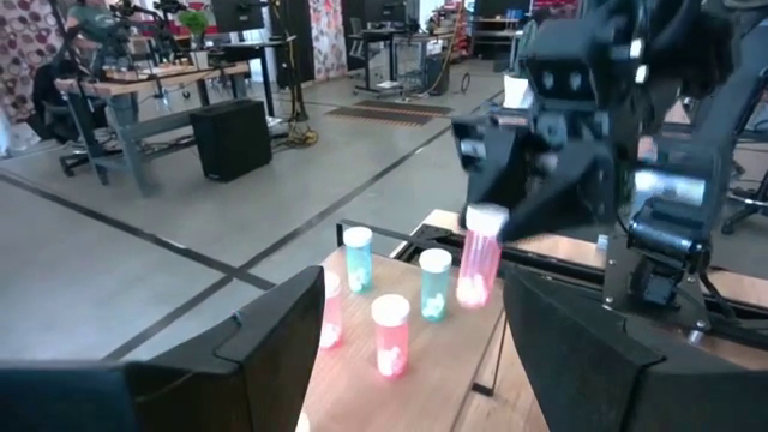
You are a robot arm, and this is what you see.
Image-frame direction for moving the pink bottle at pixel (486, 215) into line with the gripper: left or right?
Left
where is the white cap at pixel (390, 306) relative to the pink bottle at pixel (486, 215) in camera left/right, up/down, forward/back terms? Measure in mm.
Left by 56 mm, down by 64 mm, forward by 44 mm
